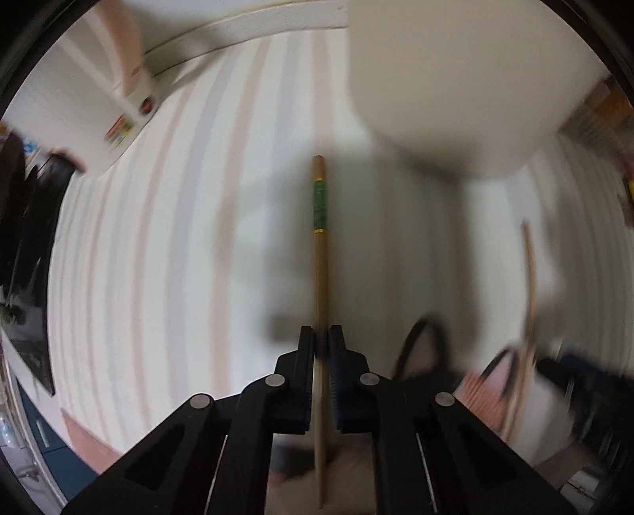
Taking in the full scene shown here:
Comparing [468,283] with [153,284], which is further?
[153,284]

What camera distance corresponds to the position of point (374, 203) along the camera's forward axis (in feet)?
0.46

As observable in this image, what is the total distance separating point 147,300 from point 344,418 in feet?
0.53

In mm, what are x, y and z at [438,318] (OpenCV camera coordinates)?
(67, 28, 124)

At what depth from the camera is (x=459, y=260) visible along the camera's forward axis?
0.13 metres

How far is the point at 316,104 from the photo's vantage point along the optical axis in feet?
0.51

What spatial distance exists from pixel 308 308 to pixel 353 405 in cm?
7.1

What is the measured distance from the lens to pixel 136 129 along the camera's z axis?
17.8 cm

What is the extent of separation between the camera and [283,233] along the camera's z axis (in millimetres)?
142

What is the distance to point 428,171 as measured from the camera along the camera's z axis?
0.451 ft

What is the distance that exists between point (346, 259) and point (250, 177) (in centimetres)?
8.5

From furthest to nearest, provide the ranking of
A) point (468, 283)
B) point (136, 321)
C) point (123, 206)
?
1. point (123, 206)
2. point (136, 321)
3. point (468, 283)

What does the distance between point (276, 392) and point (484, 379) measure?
125 mm

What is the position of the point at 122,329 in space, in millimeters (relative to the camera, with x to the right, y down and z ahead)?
(-163, 49, 146)

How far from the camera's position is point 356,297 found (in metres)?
0.13

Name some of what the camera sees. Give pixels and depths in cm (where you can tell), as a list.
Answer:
- black stove (28,246)
- large white container (468,79)
- green band (319,205)
- red button (146,105): 17.2 cm

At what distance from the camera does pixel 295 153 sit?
0.15 meters
